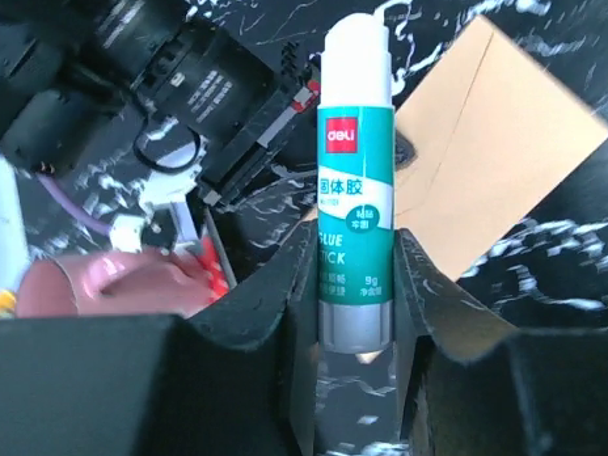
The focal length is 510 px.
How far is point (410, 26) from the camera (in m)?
0.348
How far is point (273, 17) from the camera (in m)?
0.416
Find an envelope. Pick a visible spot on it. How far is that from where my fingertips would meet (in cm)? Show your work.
Where the fingertips would meet: at (360, 242), depth ≈ 14.9 cm
Envelope: at (503, 139), depth ≈ 30.9 cm
Forward = object depth − fingertip depth = 30.9 − 14.9 = 16.0 cm
Right of the fingertips ≈ 8.4 cm
Down from the fingertips ≈ -4.2 cm
Distance = √(forward² + right² + down²) = √(16.0² + 8.4² + (-4.2)²) = 18.6 cm
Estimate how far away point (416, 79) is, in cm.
34.4
